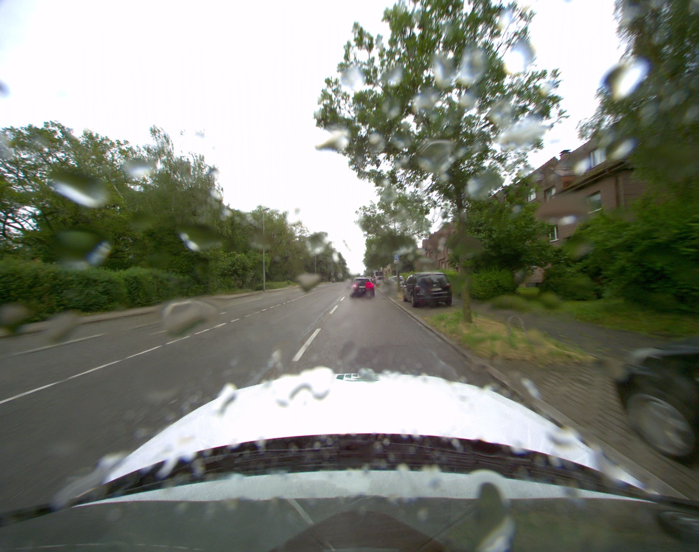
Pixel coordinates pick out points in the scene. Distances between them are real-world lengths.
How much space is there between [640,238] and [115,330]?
52.8 ft

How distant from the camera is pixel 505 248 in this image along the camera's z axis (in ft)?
40.4

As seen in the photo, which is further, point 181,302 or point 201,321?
point 181,302

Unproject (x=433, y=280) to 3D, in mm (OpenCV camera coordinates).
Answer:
(3567, 264, 11805)

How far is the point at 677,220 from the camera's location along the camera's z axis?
20.2 ft

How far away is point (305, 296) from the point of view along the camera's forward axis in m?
21.1

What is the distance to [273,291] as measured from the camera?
32800 mm

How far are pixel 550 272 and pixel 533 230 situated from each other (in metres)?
2.21

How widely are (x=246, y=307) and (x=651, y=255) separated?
599 inches

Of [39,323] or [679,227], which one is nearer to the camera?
[679,227]

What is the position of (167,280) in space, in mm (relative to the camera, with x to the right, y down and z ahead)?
(-13209, 432, 18483)

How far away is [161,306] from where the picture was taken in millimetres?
16169

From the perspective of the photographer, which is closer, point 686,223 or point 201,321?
point 686,223

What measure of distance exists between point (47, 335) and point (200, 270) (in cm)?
1418

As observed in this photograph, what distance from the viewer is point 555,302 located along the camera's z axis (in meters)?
10.8

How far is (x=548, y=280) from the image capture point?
40.9 ft

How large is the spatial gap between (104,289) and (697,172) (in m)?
22.4

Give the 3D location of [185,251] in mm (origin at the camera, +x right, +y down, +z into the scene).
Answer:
(-13315, -1781, 20667)

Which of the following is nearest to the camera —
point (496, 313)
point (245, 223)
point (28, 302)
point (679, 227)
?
point (679, 227)

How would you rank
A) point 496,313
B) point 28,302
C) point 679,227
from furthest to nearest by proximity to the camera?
point 28,302 > point 496,313 > point 679,227

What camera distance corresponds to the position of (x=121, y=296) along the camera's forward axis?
47.6 feet

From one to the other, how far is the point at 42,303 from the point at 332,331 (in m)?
12.9

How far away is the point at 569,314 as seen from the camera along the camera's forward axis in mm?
7798
